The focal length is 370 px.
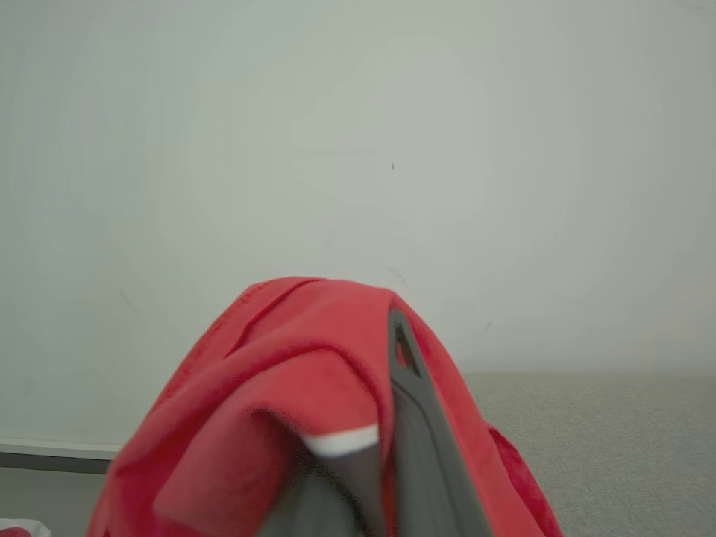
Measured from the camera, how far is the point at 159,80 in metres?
0.510

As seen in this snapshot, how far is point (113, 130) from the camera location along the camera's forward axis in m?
0.530

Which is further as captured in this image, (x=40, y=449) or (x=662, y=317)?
(x=40, y=449)

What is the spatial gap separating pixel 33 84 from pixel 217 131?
0.256 m

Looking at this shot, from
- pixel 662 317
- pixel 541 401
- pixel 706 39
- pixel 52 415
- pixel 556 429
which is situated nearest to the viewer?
pixel 556 429

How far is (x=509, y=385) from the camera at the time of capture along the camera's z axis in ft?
1.399

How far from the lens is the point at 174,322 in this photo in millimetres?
603

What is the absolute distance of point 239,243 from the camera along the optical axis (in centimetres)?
56.5

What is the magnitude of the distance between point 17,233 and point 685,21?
100.6cm

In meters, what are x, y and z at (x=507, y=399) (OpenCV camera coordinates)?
(0.173, 0.152, 0.398)

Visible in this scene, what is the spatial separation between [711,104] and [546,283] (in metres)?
0.340

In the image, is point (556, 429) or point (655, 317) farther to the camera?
point (655, 317)

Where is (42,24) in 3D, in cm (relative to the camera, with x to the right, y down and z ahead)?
(-41.4, -32.0, 49.6)

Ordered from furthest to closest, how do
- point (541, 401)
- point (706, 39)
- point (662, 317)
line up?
point (662, 317)
point (706, 39)
point (541, 401)

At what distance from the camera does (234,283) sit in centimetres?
58.0

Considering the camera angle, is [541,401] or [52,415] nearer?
[541,401]

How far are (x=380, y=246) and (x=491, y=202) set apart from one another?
0.586ft

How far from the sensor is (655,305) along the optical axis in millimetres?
564

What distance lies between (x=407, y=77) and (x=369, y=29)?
0.075m

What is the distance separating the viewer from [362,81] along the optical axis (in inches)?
19.64

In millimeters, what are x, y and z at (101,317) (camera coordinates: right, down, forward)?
(-418, 80, 605)

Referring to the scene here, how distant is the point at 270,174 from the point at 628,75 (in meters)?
0.515

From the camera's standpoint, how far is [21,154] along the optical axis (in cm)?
54.2
